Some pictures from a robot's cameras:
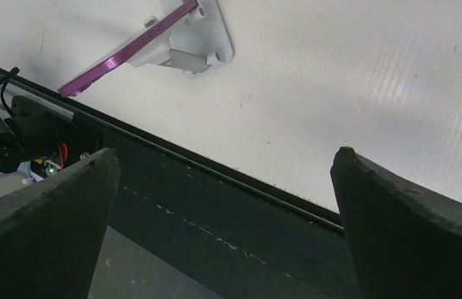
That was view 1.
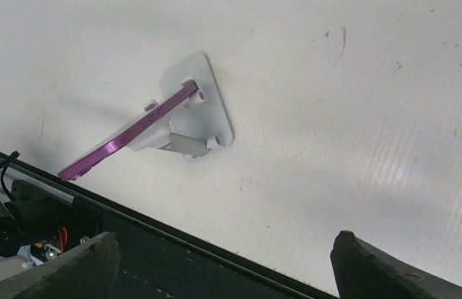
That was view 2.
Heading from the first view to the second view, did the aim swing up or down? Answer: Up.
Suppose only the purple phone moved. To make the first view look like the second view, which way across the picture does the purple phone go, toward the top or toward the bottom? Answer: Toward the bottom.
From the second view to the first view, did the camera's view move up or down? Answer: Down.
